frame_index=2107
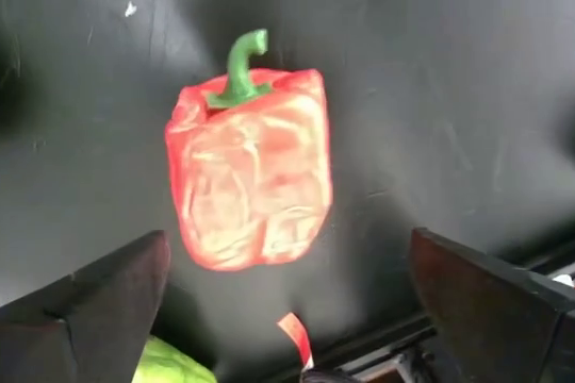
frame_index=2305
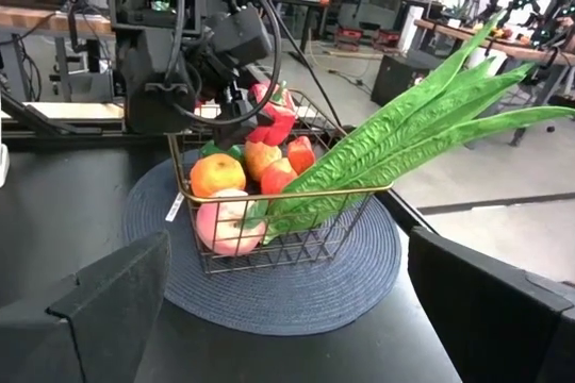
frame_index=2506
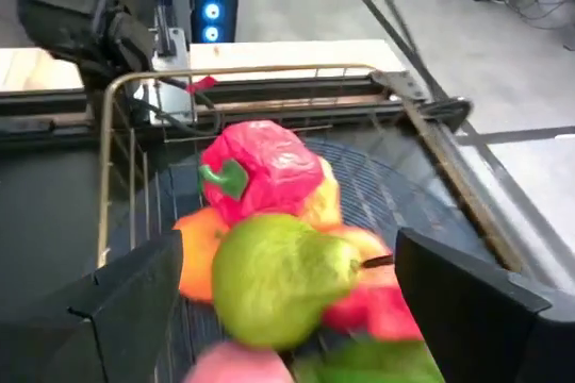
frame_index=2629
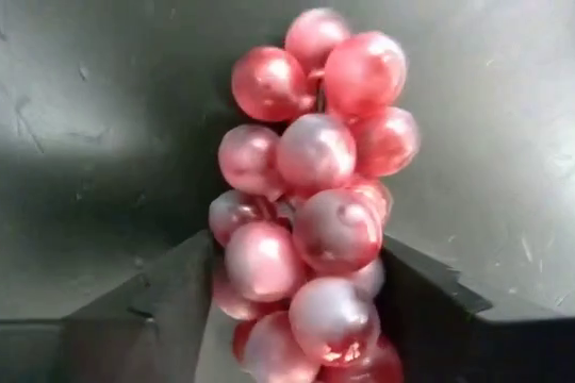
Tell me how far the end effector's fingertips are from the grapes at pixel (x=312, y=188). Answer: Right now, the grapes at pixel (x=312, y=188) is 0.03 m from the gripper tips.
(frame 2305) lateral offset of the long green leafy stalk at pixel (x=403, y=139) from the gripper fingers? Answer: I need to move sideways to line up with the long green leafy stalk at pixel (x=403, y=139), and the move is 0.11 m to the right.
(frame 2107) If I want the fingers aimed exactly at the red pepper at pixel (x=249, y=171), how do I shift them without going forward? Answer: The in-plane displacement between the gripper axis and the red pepper at pixel (x=249, y=171) amounts to 0.02 m to the left and 0.02 m up.
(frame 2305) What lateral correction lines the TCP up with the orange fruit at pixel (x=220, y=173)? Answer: The left/right displacement of the orange fruit at pixel (x=220, y=173) relative to the tool tip is 0.07 m to the left.
